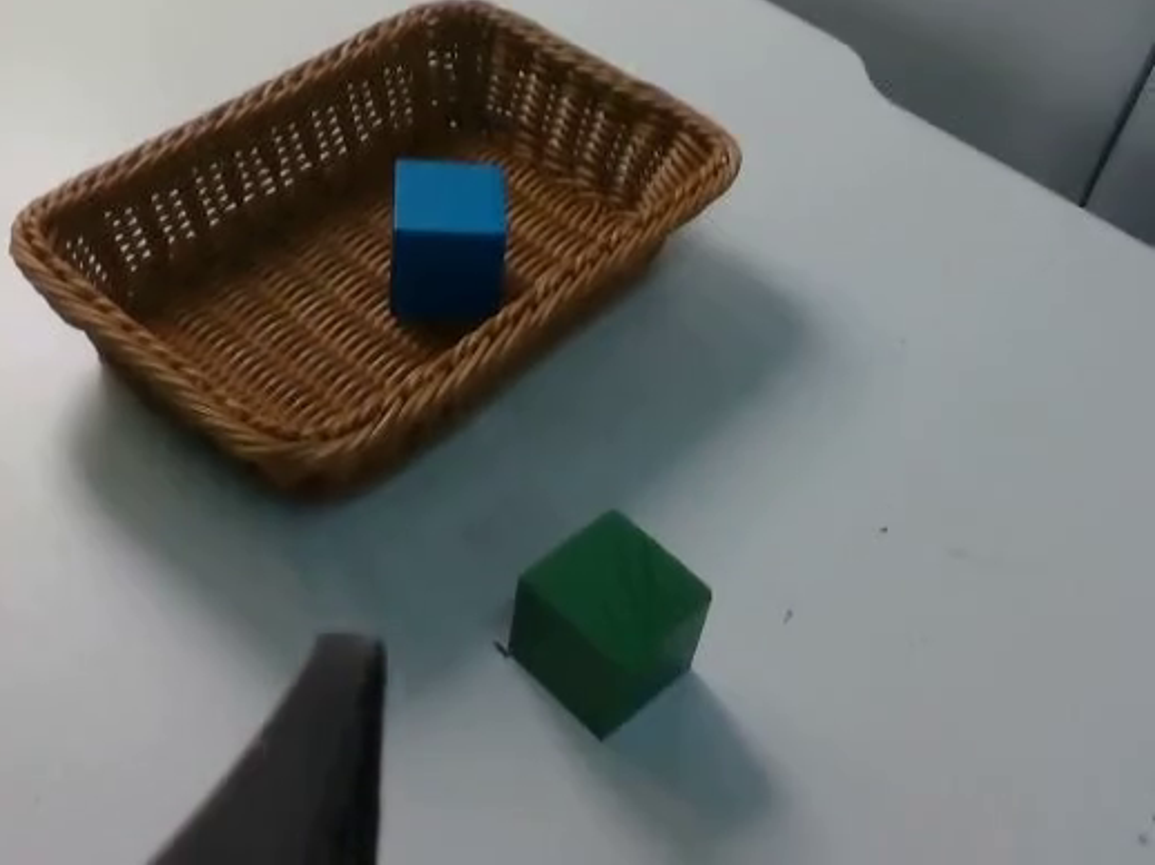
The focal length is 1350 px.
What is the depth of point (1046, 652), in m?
0.527
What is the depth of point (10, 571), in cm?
52.4
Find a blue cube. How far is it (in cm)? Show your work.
Position in the image: (449, 206)
Edge pixels: (446, 323), (451, 164)
Size in the image = sqrt((451 - 446)^2 + (323 - 164)^2) = 159 px
Physical size ≈ 7.1 cm
Depth = focal length * physical size / size in the image = 1350 * 7.1 / 159 = 60.3 cm
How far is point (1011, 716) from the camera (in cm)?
50.6
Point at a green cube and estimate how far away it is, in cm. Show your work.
Position in the image: (607, 620)
Edge pixels: (542, 684), (671, 555)
Size in the image = sqrt((671 - 542)^2 + (684 - 555)^2) = 182 px
Physical size ≈ 6.7 cm
Depth = focal length * physical size / size in the image = 1350 * 6.7 / 182 = 49.7 cm
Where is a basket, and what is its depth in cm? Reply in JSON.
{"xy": [215, 257], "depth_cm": 64.1}
